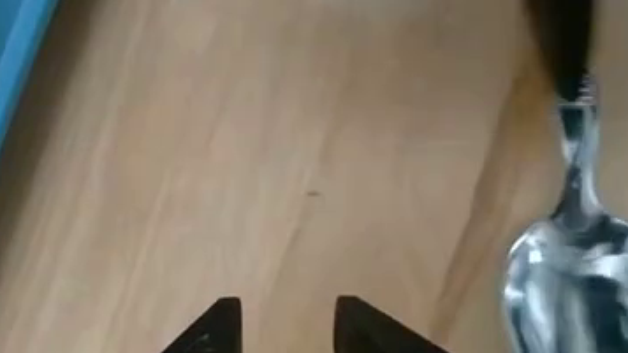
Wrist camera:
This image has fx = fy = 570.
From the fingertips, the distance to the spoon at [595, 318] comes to 90 mm.
